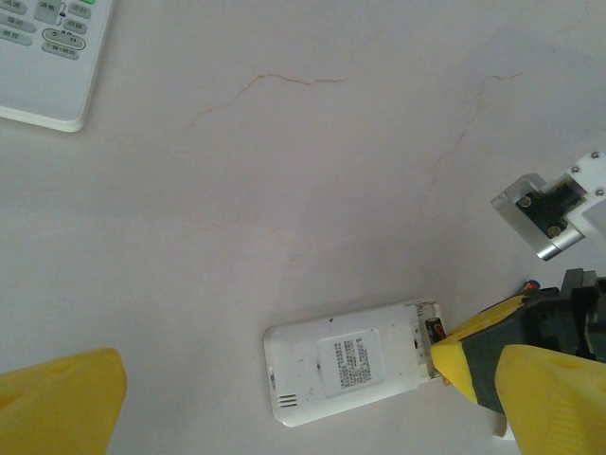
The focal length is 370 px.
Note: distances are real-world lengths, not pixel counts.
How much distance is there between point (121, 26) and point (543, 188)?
0.828ft

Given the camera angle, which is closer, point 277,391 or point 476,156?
point 277,391

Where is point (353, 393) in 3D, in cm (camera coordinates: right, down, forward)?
(2.9, 9.5, 21.2)

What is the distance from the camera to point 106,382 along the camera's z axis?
0.087 meters

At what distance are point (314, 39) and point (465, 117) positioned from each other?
154 millimetres

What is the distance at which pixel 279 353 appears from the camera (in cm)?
20.1

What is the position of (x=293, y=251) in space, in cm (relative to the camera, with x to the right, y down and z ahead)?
(-0.7, 1.6, 23.6)

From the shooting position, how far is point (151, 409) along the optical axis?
0.604 feet

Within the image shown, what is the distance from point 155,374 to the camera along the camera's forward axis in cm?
18.8

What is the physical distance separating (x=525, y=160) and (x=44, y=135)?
0.389 metres

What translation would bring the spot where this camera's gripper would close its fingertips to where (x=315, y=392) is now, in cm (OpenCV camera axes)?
(0.5, 5.5, 10.9)

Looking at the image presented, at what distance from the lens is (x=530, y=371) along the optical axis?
0.081 meters

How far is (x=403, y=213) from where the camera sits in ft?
0.919

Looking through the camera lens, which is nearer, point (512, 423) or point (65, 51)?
point (512, 423)

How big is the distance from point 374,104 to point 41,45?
21.7cm

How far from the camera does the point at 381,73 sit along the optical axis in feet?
1.000

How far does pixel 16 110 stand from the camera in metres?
0.178

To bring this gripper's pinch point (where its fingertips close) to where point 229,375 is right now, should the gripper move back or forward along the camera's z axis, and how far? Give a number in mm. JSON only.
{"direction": "forward", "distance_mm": 110}

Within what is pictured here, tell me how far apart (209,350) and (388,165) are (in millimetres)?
183

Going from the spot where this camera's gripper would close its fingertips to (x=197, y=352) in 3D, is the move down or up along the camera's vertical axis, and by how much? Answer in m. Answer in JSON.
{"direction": "down", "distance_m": 0.032}

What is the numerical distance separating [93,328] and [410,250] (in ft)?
0.680

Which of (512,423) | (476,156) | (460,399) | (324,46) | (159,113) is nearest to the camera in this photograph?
(512,423)

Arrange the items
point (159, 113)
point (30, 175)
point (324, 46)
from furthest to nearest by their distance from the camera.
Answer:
1. point (324, 46)
2. point (159, 113)
3. point (30, 175)

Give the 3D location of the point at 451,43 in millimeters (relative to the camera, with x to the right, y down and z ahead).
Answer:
(142, -176, 354)

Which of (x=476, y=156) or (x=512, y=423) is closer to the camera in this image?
(x=512, y=423)

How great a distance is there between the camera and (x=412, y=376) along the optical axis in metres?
0.232

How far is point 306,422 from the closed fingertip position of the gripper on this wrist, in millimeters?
129
